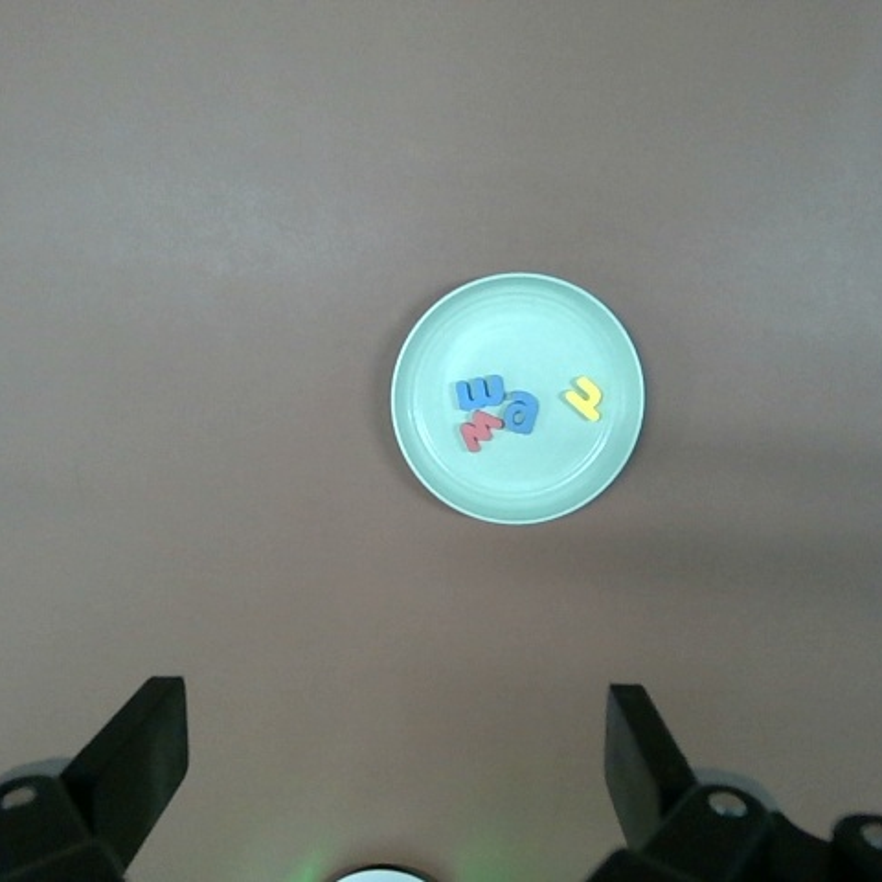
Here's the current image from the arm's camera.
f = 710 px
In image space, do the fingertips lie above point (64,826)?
yes

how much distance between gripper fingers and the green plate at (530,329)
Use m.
0.445 m

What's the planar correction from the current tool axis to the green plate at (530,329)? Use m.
right 0.079 m / up 0.121 m

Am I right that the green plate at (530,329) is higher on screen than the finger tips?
yes

